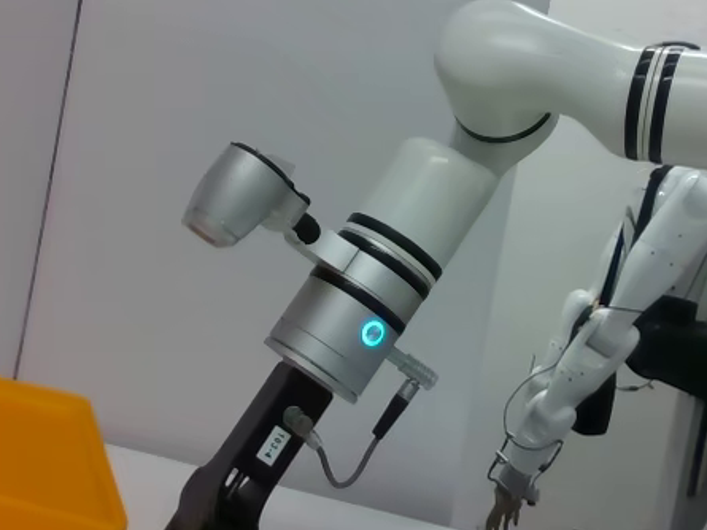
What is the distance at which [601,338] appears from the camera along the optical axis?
184.2 centimetres

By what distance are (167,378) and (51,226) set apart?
0.166 metres

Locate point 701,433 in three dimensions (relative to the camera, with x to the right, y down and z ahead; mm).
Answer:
(681, 331, 1928)

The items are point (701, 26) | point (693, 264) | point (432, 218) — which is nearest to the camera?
point (432, 218)

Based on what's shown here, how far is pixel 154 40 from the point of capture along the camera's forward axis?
2.692ft

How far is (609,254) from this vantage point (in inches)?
81.71

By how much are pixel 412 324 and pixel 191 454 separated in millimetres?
220

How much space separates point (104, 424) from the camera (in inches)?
33.12

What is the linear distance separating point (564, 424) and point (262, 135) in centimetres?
126.9

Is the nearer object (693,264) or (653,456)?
(693,264)

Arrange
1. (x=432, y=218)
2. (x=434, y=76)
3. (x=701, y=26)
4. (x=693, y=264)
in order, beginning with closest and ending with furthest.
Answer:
1. (x=432, y=218)
2. (x=434, y=76)
3. (x=693, y=264)
4. (x=701, y=26)

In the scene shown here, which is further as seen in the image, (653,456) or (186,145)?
(653,456)

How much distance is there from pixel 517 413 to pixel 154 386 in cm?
132.0

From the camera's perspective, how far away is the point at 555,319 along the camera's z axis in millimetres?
2500

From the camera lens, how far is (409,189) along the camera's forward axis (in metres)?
0.531

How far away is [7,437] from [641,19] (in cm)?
224.1

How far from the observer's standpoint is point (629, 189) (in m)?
2.451

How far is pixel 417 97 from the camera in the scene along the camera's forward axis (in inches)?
31.45

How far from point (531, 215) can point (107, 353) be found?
1.807 metres

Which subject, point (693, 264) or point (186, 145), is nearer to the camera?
point (186, 145)

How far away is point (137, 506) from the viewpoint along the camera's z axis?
0.700 metres

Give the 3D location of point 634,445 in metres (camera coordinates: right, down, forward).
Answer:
(0.716, 0.459, 2.504)

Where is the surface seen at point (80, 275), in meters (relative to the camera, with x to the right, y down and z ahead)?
(-0.236, 0.009, 0.839)
